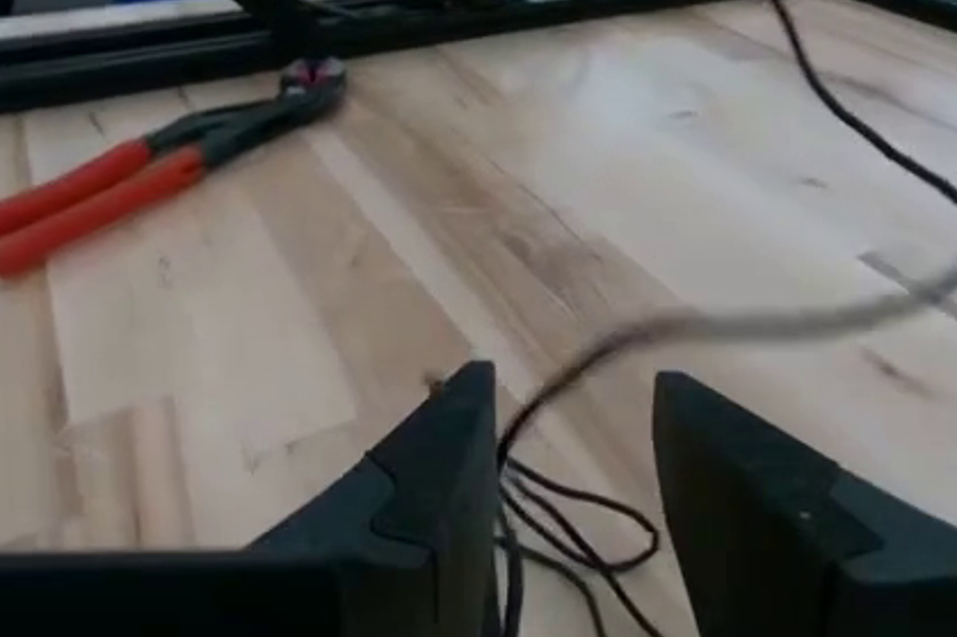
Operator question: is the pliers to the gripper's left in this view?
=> yes
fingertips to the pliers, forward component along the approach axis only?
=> about 10.6 inches
